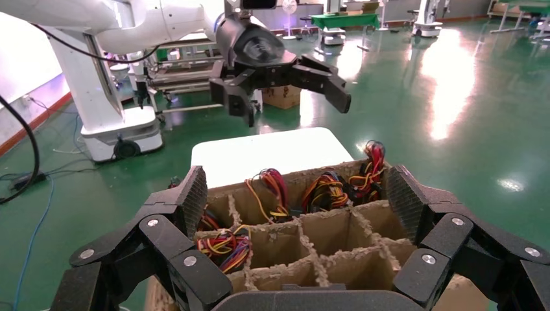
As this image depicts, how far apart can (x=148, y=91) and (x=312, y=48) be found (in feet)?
12.665

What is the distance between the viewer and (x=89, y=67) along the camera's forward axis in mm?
1945

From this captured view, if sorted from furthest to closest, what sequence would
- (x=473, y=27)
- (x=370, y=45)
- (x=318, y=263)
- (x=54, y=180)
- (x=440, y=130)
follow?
(x=473, y=27) → (x=370, y=45) → (x=440, y=130) → (x=54, y=180) → (x=318, y=263)

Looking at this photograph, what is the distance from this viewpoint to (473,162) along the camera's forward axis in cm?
212.5

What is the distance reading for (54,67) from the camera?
3.491 meters

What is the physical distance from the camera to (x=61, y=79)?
3.688 meters

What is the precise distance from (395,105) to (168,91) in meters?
2.670

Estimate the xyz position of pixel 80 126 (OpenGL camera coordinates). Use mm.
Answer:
(-2093, 351, -2987)

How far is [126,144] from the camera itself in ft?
7.506

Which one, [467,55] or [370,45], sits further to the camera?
[370,45]

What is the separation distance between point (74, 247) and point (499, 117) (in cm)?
359.1

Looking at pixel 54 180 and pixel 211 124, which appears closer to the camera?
pixel 54 180

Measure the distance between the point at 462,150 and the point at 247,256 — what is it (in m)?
2.446

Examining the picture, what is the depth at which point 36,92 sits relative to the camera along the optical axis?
318.5 cm

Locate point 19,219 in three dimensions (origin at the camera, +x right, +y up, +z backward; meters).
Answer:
(-1.677, -0.394, -1.826)

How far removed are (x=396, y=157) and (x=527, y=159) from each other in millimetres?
968

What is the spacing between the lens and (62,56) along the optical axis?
186.1 cm

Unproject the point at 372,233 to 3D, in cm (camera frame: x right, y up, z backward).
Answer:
(13.7, -10.8, -40.6)

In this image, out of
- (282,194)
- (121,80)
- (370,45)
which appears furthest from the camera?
(370,45)

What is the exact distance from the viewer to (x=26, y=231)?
1736 millimetres

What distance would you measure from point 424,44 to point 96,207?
18.534 ft

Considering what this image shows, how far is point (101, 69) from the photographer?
2.027m

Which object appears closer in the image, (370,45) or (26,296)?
(26,296)
